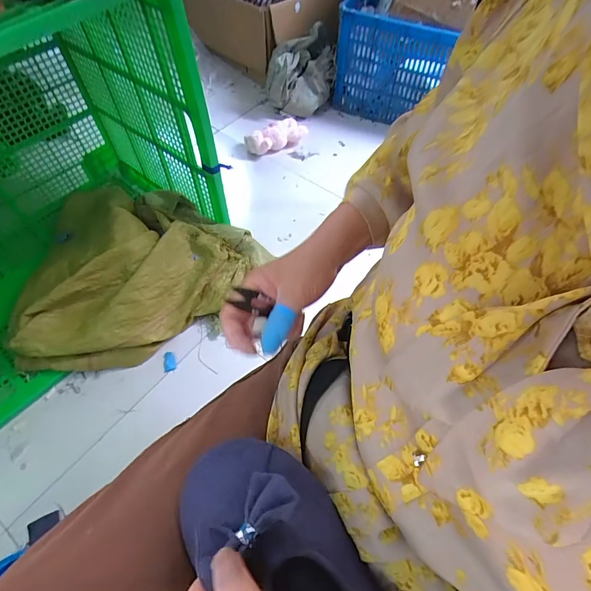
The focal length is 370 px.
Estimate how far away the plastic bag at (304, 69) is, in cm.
143.0
